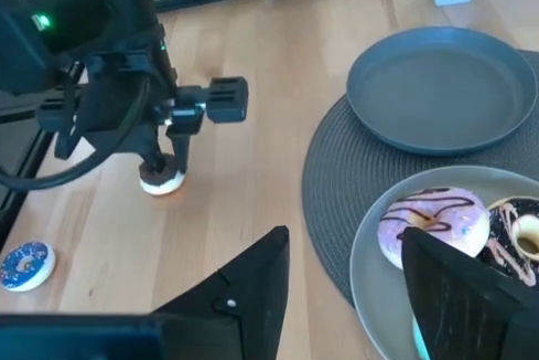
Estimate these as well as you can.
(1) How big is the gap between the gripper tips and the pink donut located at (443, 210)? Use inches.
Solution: 7.5 in, roughly.
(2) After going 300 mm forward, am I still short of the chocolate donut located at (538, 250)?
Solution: No
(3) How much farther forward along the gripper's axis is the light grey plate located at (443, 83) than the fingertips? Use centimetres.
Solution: Estimated 33.4 cm.
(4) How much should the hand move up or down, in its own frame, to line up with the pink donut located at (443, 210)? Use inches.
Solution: The gripper's vertical error to the pink donut located at (443, 210), expressed in its own frame, is 2.1 in down.
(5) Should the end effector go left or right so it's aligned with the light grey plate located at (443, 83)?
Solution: The answer is right.
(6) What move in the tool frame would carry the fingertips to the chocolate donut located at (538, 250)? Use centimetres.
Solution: Move 16.3 cm right, 7.9 cm down and 14.3 cm forward.
